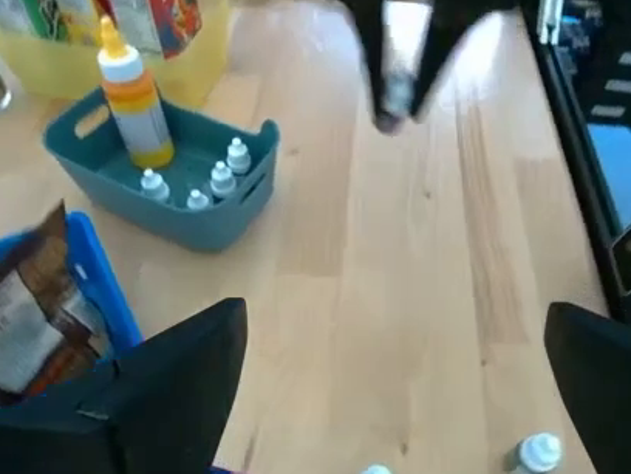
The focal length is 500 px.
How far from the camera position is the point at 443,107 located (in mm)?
475

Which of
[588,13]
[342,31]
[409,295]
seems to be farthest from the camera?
[588,13]

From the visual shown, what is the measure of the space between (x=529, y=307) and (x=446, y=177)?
5.18 inches

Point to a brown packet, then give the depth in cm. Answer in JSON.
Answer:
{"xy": [3, 315], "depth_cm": 24.0}

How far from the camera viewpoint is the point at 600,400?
84 millimetres

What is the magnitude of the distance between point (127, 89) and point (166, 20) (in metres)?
0.115

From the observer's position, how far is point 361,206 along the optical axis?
39.8 centimetres

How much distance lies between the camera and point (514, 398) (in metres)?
0.302

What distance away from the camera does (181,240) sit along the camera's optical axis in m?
0.365

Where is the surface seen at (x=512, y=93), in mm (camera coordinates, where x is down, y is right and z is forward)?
(-144, 199, 490)

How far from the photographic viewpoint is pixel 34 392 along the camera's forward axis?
0.267 m

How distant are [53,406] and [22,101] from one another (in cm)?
50.1

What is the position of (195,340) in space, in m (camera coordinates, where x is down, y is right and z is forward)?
(0.017, -0.020, 0.084)

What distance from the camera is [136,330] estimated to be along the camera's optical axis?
0.272 meters

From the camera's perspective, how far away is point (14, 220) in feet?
1.282

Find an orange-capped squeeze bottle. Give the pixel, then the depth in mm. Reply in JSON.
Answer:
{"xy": [135, 98], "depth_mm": 369}

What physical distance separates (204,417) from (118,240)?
319 millimetres

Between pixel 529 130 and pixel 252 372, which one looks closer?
pixel 252 372

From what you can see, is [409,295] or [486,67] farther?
[486,67]
